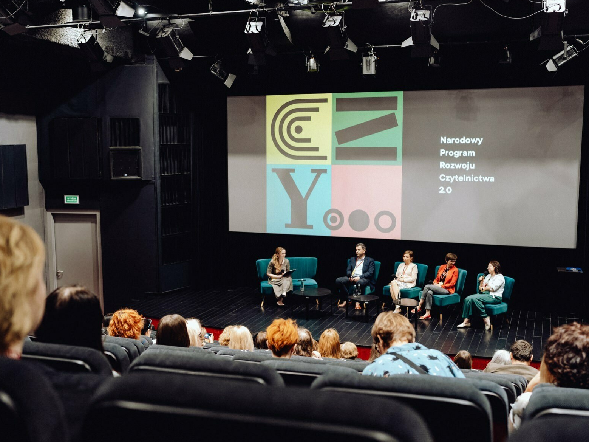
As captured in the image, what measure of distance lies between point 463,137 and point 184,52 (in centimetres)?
404

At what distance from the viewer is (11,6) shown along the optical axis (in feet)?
19.0

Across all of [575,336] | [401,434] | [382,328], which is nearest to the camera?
[401,434]

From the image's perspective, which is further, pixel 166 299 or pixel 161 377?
pixel 166 299

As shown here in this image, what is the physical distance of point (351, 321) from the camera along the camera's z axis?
8.31m

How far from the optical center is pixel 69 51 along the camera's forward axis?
808 cm

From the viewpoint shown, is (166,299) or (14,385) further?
(166,299)

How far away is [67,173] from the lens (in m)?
9.14

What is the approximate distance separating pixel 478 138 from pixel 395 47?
1.73m

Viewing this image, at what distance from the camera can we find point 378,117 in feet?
29.1

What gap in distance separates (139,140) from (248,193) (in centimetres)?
191

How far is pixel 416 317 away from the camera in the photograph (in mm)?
7870

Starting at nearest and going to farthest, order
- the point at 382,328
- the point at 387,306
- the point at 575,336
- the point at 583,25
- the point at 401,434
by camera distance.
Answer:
1. the point at 401,434
2. the point at 575,336
3. the point at 382,328
4. the point at 583,25
5. the point at 387,306

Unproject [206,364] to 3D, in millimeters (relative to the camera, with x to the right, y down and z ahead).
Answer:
(-172, 279, 1150)

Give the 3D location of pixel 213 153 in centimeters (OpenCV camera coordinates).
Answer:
(-136, -113, 992)

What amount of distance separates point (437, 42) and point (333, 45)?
4.52 ft

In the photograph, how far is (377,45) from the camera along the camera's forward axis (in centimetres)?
814

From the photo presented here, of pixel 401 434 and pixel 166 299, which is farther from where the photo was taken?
pixel 166 299

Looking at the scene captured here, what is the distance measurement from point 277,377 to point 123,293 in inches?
343

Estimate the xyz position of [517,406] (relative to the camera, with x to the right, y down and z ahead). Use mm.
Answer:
(939, 781, 2547)

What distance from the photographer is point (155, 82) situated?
8.96m

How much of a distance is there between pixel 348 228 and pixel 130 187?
3457 millimetres

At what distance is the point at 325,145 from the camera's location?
9.16 m
